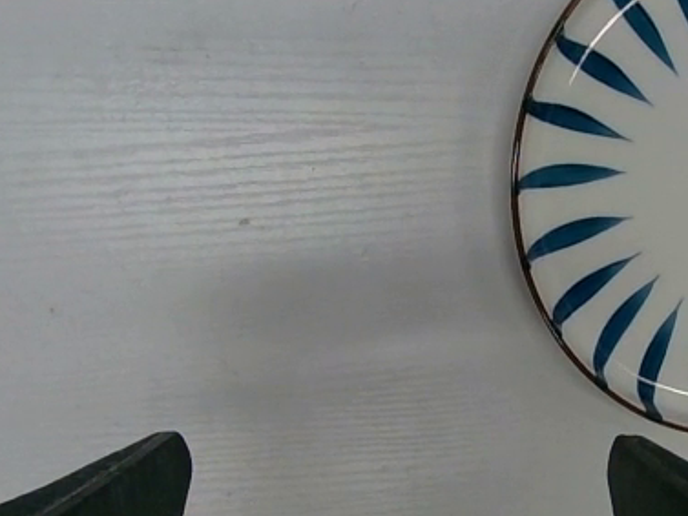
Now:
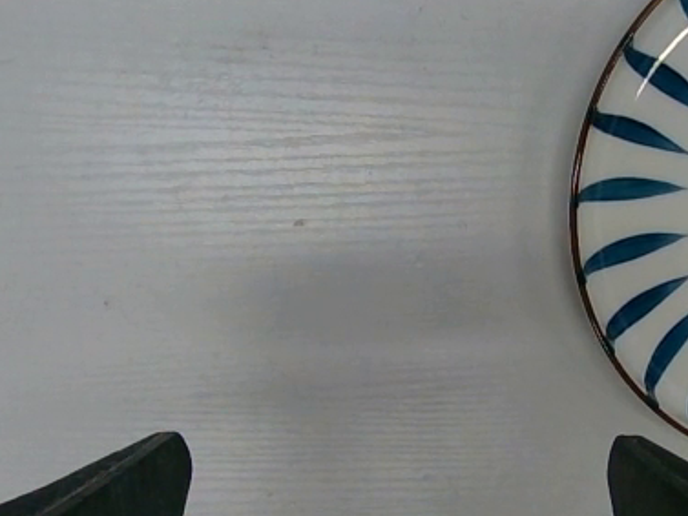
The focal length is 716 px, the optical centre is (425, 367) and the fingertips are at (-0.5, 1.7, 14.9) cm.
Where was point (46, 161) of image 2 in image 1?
out of view
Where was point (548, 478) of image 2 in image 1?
[506, 464]
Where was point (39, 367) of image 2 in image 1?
out of view
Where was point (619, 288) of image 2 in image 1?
[563, 272]
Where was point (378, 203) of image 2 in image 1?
[322, 198]
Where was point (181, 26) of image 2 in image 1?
[114, 28]
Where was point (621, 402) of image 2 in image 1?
[572, 384]
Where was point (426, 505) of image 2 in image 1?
[386, 496]
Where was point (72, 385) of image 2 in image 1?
[21, 394]
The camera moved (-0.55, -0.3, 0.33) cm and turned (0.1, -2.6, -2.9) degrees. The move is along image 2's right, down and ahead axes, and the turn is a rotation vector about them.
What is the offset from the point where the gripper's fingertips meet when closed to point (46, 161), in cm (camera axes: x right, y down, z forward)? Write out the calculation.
Same point in image 1: out of view, so can't triangulate
Estimated depth ≈ 24.3 cm
Right of the camera ≈ -13.0 cm
Down from the camera ≈ -7.1 cm
From the fingertips = (right, down, depth) − fingertips = (-13.0, -7.1, 24.3) − (-0.5, 1.7, 14.9) = (-12.5, -8.8, 9.4) cm
If I closed now, would that point be between the fingertips? no
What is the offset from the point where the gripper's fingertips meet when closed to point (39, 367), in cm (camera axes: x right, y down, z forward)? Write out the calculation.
Same point in image 1: out of view, so can't triangulate
Estimated depth ≈ 25.5 cm
Right of the camera ≈ -13.9 cm
Down from the camera ≈ 0.0 cm
From the fingertips = (right, down, depth) − fingertips = (-13.9, 0.0, 25.5) − (-0.5, 1.7, 14.9) = (-13.4, -1.7, 10.6) cm
If I closed now, would that point be between the fingertips? no
